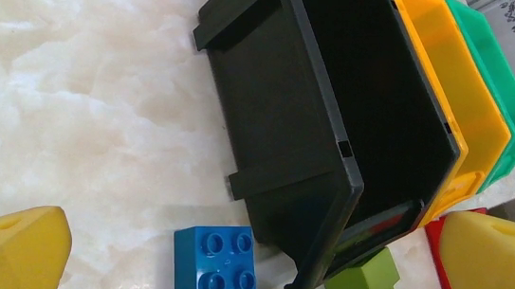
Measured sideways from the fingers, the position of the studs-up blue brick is 0.7 inches to the left.
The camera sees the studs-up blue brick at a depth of 6.2 inches.
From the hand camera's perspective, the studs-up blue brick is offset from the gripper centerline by 2.7 inches down.
